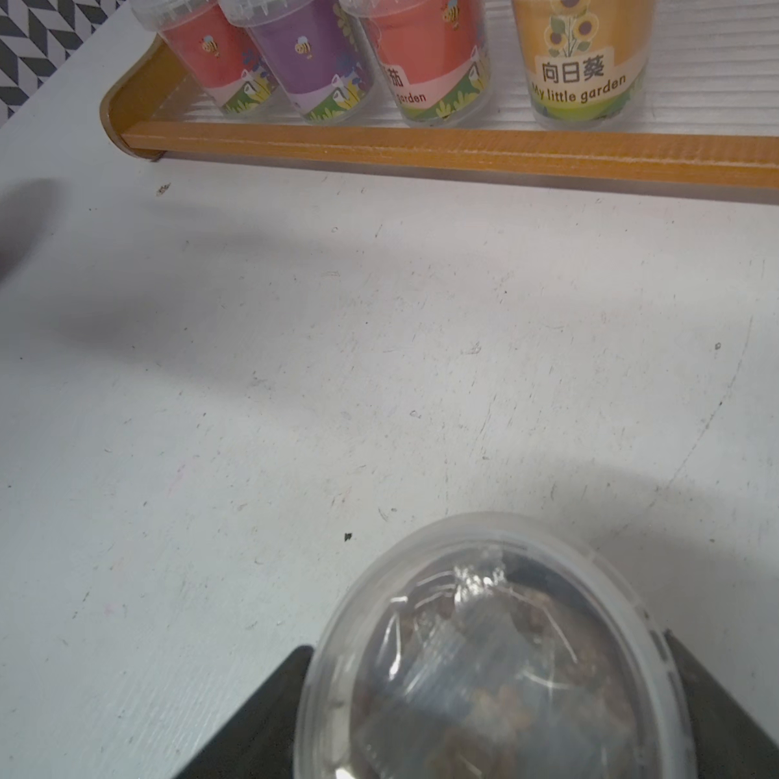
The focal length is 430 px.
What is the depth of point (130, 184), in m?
0.32
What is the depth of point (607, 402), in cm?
16.5
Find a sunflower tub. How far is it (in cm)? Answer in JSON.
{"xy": [582, 39], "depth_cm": 16.6}
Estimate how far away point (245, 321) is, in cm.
23.1
